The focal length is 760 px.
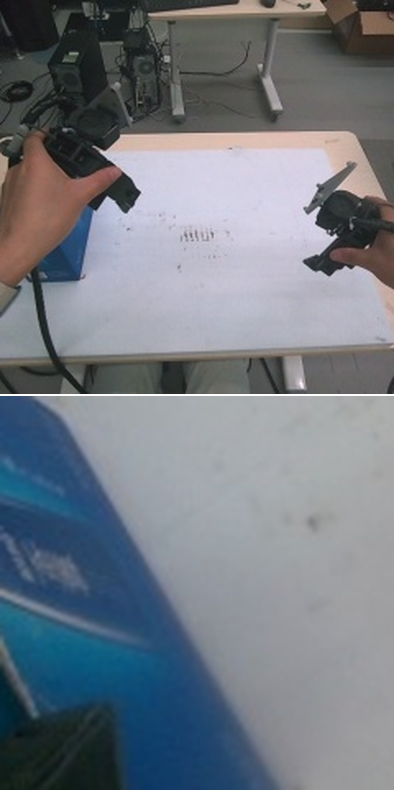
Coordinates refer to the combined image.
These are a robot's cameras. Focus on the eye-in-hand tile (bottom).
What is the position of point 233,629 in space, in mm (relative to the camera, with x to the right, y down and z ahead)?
(19, 18, 387)

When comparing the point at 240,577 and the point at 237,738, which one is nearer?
the point at 237,738

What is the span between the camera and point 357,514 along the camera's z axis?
0.37m

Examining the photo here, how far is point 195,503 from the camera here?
404 mm

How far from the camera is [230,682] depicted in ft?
1.26

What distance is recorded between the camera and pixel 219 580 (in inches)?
15.47

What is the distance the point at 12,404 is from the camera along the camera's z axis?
1.240ft

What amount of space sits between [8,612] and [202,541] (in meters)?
0.16

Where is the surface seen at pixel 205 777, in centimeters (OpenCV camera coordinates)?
(0.4, 7.4, 30.6)

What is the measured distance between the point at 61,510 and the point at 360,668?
0.15m

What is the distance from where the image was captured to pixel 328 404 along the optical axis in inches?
15.17

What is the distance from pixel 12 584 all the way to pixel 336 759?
0.17 metres

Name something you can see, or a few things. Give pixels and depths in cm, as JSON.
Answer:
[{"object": "open-topped blue cardboard box", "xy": [75, 612], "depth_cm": 29.5}]

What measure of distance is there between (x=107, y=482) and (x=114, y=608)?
114 mm

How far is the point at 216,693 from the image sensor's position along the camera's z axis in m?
0.38

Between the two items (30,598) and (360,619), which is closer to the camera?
(30,598)

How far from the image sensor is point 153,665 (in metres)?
0.33

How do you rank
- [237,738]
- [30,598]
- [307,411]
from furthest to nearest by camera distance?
[307,411], [237,738], [30,598]
